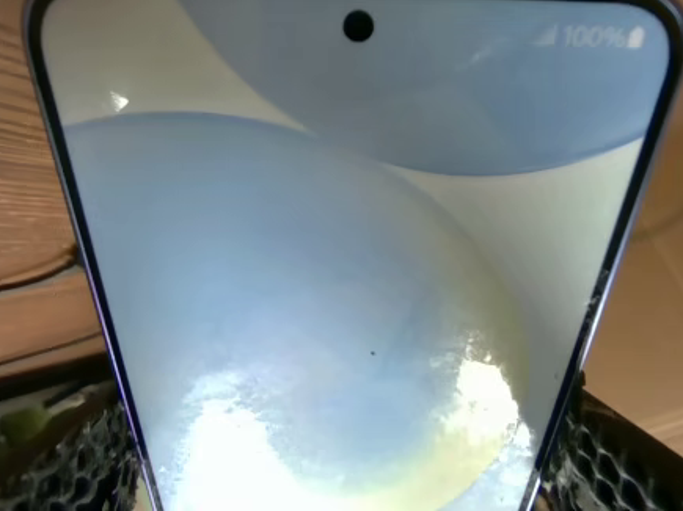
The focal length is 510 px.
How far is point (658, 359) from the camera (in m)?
0.829
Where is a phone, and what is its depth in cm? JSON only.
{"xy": [355, 141], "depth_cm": 6.3}
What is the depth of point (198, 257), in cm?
7.1
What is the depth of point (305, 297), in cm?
7.4
